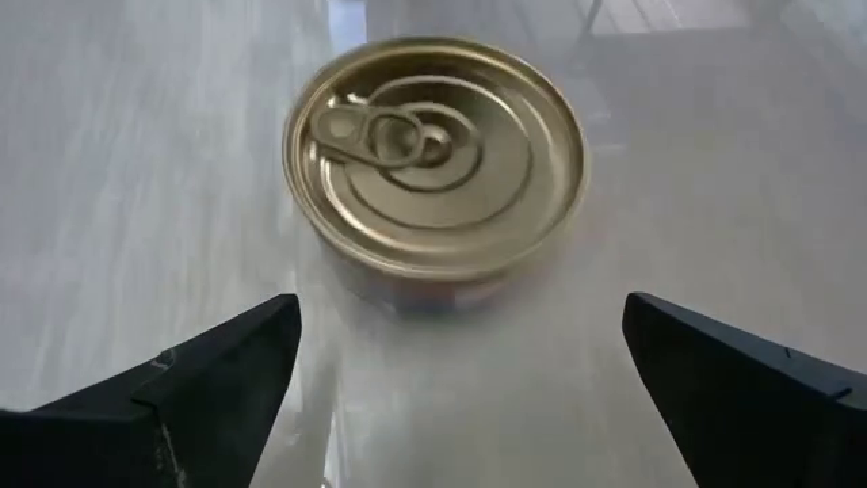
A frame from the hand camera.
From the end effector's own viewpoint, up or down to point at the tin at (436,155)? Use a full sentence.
Seen from the hand camera, aiming at the tin at (436,155) calls for a shift up.
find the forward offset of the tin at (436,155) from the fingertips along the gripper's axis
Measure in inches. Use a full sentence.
In the pointing direction, the distance still to close between the jaws and the tin at (436,155) is 1.4 inches.
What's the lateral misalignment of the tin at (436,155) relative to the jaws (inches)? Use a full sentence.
Measured sideways from the fingers, the position of the tin at (436,155) is 0.3 inches left.
